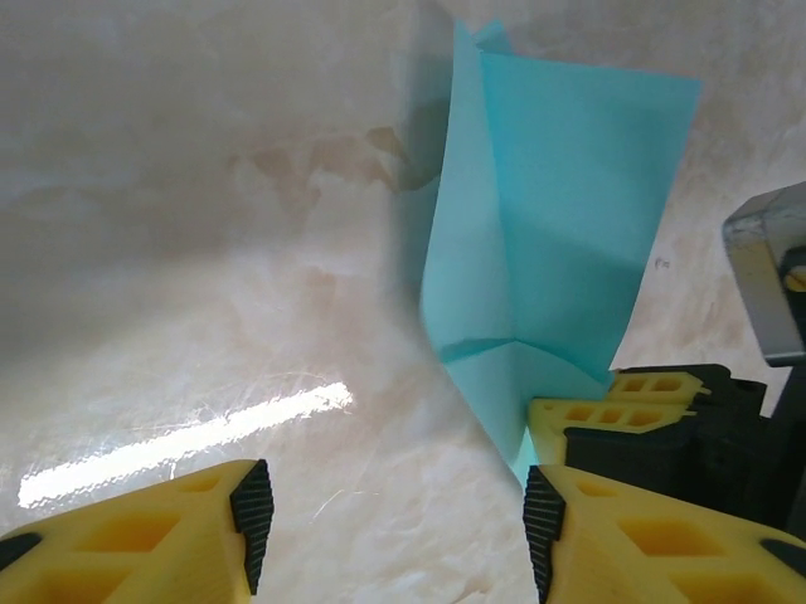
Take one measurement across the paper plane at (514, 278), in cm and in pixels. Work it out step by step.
Real size ≈ 12.1 cm
Opposite edges: (475, 414), (577, 64)
Size in the image = √((577 − 475)² + (414 − 64)²) = 365 px
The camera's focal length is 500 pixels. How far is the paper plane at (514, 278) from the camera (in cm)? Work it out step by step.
Depth = focal length × real size / size in the image = 500 × 12.1 / 365 = 16.6 cm
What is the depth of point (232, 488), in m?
0.08
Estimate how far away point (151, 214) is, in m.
0.12
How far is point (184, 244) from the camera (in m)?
0.13
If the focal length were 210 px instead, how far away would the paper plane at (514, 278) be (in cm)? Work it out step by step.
Depth = focal length × real size / size in the image = 210 × 12.1 / 365 = 7.0 cm
